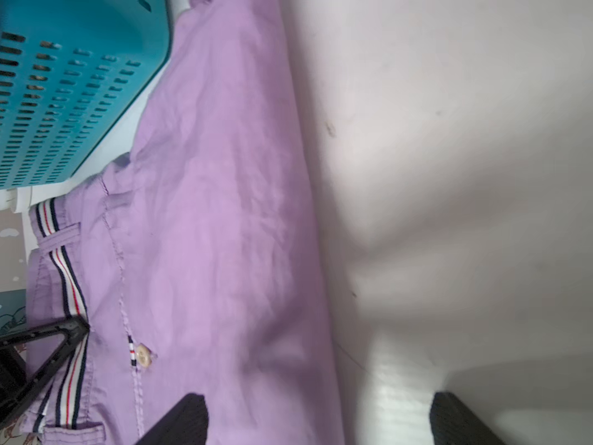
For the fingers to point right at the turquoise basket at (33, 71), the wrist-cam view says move up.
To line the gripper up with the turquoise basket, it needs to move 15.7 centimeters left.
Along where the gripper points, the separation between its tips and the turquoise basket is 11.5 centimeters.
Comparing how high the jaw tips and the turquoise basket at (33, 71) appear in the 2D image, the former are lower.
